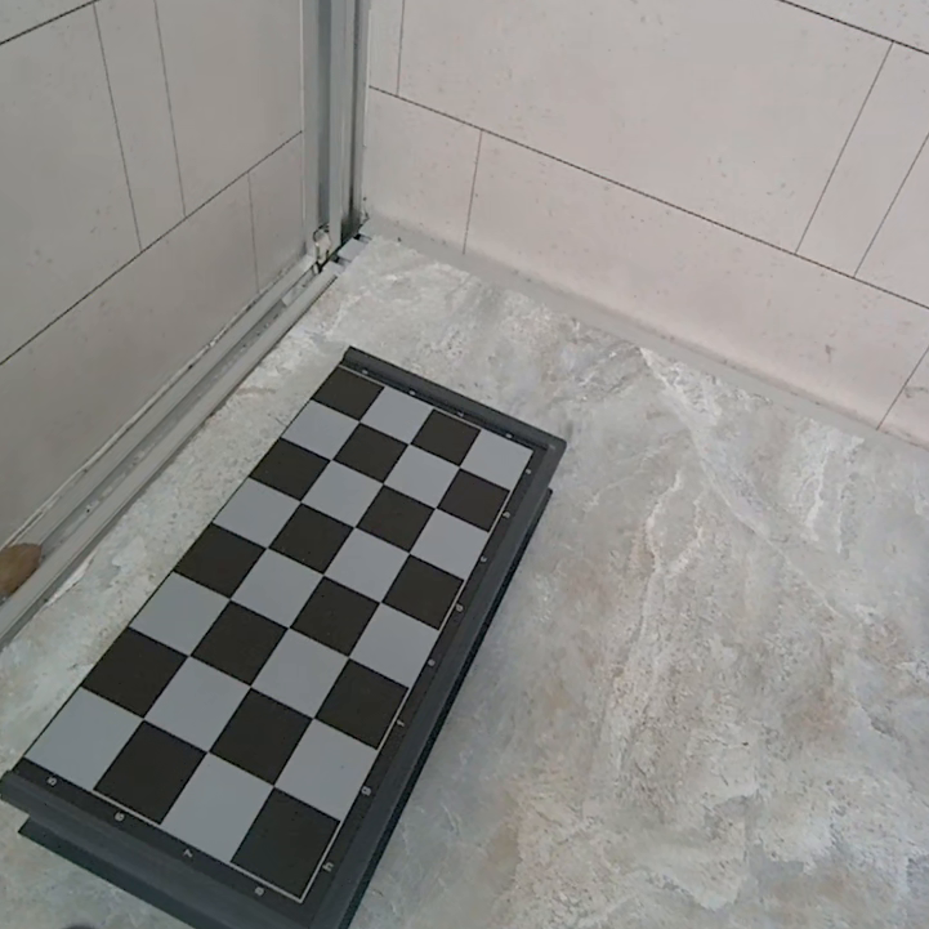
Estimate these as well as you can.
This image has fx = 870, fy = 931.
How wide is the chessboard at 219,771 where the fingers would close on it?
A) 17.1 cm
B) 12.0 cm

B) 12.0 cm

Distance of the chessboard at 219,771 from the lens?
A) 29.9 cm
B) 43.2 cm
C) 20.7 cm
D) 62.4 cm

A) 29.9 cm

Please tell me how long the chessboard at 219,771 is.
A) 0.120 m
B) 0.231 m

B) 0.231 m

